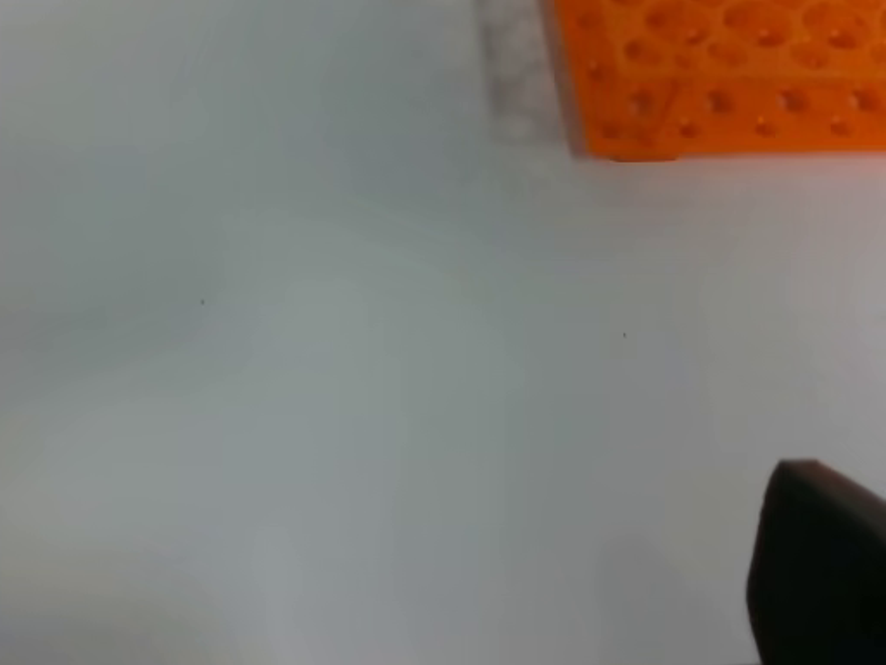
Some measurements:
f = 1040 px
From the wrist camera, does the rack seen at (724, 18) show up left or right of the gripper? That's right.
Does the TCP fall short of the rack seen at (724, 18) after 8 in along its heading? Yes
